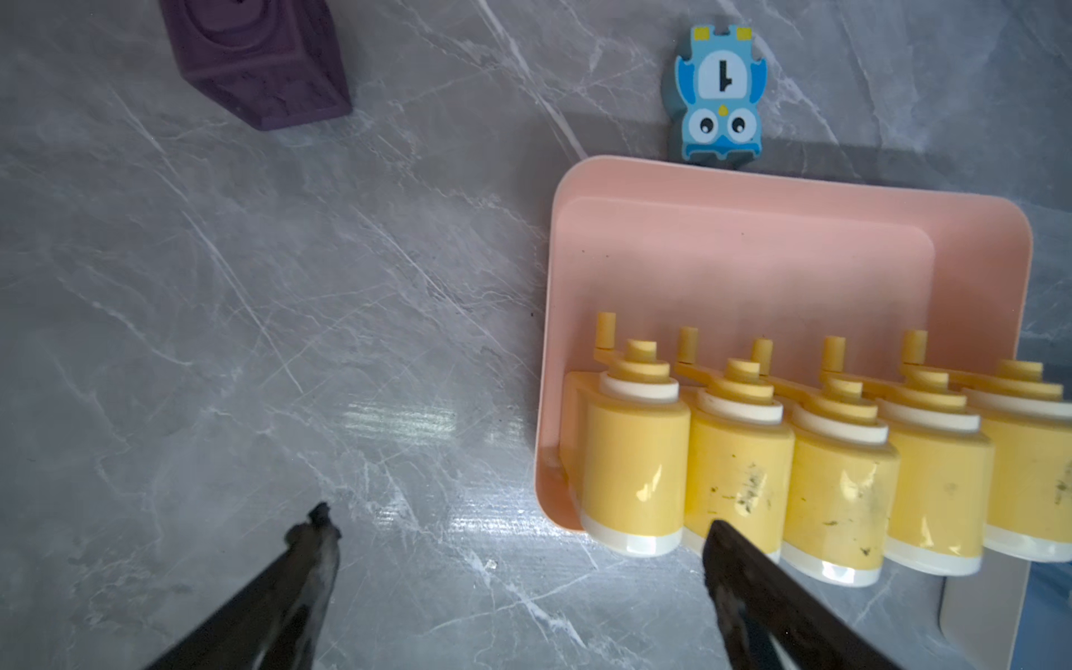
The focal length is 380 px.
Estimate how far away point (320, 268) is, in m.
0.223
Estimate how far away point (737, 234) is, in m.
0.235
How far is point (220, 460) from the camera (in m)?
0.228
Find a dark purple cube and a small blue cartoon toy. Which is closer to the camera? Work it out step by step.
Dark purple cube: pixel (258, 57), depth ≈ 16.6 cm
Small blue cartoon toy: pixel (712, 80), depth ≈ 21.2 cm
Depths: 16.6 < 21.2
Answer: dark purple cube
